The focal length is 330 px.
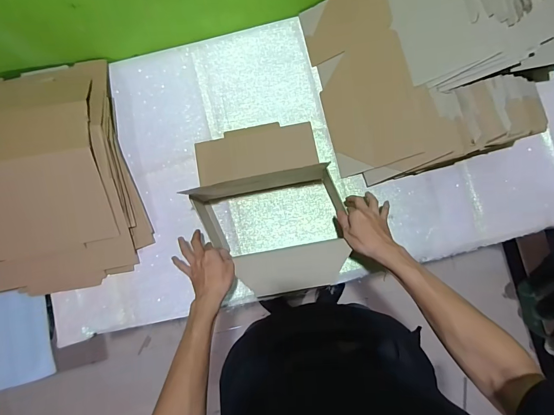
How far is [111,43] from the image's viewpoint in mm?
774

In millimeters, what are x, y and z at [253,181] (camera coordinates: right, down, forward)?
(-50, -55, 716)

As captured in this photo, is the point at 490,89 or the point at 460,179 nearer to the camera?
the point at 490,89

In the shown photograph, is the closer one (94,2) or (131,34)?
(94,2)

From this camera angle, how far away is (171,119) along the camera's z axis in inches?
31.51

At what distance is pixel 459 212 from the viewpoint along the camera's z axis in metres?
0.740

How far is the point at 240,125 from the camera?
78.8 cm

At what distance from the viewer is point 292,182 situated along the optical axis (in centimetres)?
74.4

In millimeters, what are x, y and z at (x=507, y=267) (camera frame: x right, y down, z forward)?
(1008, 263, 1453)

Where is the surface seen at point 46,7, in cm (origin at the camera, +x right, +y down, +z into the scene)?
(-43.9, -38.0, 64.7)

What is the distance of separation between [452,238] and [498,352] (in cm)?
36.5

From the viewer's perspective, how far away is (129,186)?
746 mm

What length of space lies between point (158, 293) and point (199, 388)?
33.6 centimetres

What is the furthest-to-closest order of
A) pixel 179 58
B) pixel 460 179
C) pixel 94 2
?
pixel 179 58 > pixel 460 179 > pixel 94 2

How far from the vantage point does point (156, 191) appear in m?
0.777

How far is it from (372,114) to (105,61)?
0.639m

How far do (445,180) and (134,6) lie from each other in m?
0.758

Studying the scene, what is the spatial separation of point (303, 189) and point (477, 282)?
117.5 cm

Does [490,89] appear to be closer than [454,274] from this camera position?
Yes

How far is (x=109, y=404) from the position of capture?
1.610 metres

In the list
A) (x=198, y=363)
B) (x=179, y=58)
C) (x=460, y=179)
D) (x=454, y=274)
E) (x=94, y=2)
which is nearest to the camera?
(x=198, y=363)

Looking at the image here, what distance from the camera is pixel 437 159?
0.672 meters

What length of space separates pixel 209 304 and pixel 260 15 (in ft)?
2.176
